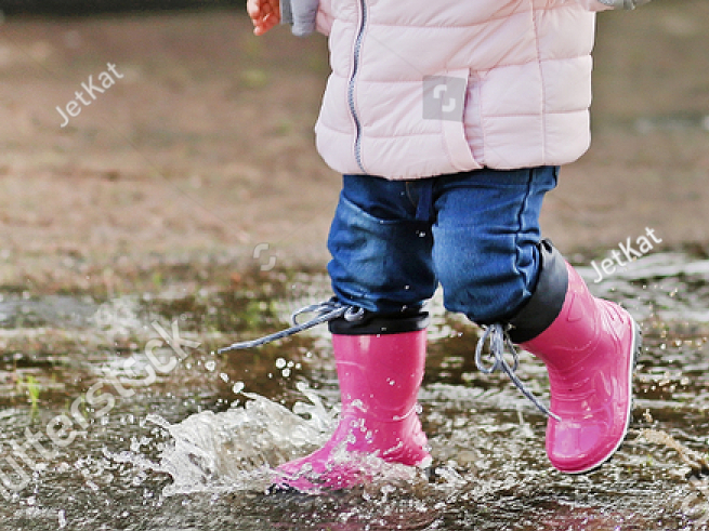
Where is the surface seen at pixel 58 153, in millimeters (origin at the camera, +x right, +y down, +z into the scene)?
(-813, -311, 5369)

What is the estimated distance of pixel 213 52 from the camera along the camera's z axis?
6.53 m

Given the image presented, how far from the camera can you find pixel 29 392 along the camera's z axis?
12.2 ft

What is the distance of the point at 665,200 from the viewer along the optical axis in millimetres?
4990

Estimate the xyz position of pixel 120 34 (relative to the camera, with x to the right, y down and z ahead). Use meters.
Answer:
(-0.81, -0.81, 6.75)

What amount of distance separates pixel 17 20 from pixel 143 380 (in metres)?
3.42

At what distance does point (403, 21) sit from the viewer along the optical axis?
3006mm

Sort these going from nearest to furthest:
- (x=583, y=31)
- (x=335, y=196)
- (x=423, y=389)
1. (x=583, y=31)
2. (x=423, y=389)
3. (x=335, y=196)

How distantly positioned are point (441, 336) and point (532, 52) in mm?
1096

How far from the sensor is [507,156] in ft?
9.80

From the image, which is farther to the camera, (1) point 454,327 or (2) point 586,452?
(1) point 454,327

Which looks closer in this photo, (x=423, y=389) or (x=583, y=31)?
(x=583, y=31)

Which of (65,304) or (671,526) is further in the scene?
(65,304)

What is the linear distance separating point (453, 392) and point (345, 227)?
600 millimetres

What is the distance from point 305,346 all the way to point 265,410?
1.27ft

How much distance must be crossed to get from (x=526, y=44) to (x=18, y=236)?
201 centimetres

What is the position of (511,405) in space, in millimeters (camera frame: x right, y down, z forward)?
(293, 260, 3631)

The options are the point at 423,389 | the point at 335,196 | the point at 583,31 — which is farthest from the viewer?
the point at 335,196

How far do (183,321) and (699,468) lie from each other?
1266 mm

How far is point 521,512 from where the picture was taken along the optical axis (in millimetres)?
3154

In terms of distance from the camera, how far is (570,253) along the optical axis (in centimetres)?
458

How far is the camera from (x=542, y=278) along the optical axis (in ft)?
10.3

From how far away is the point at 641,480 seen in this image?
3286mm
